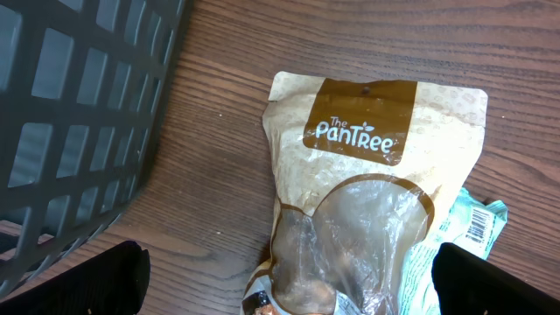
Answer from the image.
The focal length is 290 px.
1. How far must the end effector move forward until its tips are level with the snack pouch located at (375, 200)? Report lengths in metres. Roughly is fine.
About 0.09 metres.
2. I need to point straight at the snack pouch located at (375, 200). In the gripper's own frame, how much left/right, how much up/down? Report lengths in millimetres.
Right: 65 millimetres and down: 38 millimetres.
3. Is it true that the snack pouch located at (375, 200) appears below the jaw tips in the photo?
No.
